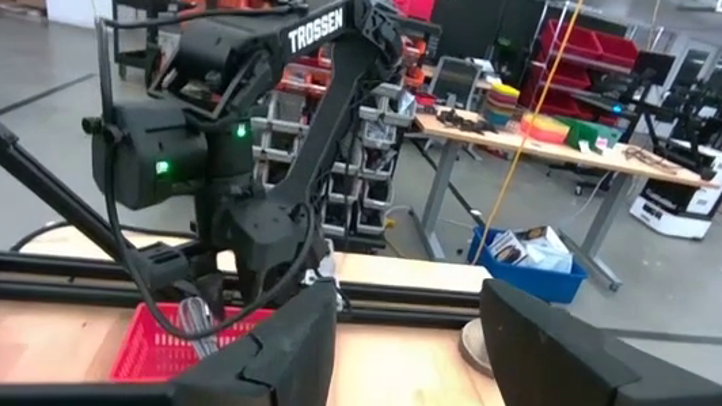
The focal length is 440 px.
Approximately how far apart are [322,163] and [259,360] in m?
0.466

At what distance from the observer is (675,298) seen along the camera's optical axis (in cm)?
273.9

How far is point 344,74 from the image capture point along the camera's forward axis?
0.534 metres

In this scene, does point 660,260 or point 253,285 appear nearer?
point 253,285

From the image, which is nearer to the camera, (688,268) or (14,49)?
(688,268)

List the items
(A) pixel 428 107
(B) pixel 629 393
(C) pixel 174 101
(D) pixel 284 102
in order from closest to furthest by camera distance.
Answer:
(B) pixel 629 393 < (C) pixel 174 101 < (D) pixel 284 102 < (A) pixel 428 107

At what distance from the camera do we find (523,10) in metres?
4.602

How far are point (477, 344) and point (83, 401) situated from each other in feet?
1.973

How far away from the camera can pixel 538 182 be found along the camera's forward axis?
4.305m

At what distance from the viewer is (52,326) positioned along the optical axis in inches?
19.26

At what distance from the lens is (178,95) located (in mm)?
351

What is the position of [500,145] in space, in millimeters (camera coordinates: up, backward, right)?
(289, -2234, 710)

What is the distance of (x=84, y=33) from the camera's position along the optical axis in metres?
5.794

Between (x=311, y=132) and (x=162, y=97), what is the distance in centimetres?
20.9

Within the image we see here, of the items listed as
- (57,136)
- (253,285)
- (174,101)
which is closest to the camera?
(174,101)

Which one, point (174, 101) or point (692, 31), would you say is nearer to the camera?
point (174, 101)

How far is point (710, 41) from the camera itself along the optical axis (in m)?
4.523

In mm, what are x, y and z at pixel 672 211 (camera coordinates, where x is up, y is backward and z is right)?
(-71, -3715, 2693)

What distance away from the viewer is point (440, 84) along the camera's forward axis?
4508mm

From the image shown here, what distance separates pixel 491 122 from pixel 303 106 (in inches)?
45.09

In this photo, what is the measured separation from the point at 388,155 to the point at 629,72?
10.553ft

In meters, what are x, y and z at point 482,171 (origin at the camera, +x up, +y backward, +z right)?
(0.302, -4.272, 1.187)

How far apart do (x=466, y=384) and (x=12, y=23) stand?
6.952m
